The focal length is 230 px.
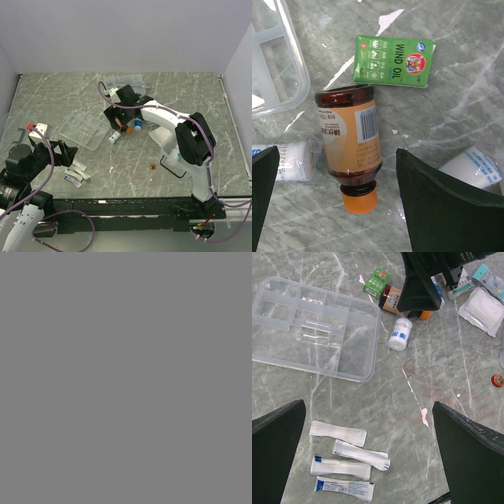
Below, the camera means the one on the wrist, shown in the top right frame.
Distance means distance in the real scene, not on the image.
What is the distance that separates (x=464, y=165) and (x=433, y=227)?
112 mm

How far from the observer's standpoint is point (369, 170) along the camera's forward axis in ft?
0.547

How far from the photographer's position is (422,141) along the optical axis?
208 millimetres

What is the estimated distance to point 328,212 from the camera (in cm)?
21.8

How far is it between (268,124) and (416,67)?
135mm

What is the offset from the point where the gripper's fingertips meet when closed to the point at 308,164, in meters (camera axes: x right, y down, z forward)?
(-0.028, 0.012, 0.029)

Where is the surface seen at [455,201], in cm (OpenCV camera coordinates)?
(2.3, 2.3, 7.3)

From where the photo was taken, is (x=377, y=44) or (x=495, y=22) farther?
(x=495, y=22)

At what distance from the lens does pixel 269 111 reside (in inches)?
7.40

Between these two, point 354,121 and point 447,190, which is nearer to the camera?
point 447,190

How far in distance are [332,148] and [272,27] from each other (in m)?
0.111

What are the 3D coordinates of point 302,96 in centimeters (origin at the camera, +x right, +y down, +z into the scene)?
(-6.4, -2.4, 18.4)

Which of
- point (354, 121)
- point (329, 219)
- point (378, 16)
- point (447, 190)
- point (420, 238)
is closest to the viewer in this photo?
point (447, 190)

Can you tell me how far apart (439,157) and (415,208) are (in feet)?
0.361

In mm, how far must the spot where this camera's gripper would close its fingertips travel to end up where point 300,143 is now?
51

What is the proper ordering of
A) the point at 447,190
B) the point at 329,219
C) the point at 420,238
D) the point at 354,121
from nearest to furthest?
1. the point at 447,190
2. the point at 420,238
3. the point at 354,121
4. the point at 329,219

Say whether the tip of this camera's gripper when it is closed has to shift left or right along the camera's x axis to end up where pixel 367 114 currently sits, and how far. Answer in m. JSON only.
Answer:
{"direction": "right", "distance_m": 0.020}

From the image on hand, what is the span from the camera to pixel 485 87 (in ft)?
0.661

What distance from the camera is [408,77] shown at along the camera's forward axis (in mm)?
177

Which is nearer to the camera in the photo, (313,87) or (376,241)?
(313,87)

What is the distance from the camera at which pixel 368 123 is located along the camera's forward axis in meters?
0.161

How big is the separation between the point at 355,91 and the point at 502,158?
15.0 cm

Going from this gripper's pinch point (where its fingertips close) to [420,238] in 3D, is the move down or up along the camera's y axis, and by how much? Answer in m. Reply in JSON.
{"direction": "down", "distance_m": 0.032}

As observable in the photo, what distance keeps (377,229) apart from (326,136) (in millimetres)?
120

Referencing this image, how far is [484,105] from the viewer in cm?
20.5

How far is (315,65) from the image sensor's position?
185mm

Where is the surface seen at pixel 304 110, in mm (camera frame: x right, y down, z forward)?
(-64, -14, 193)
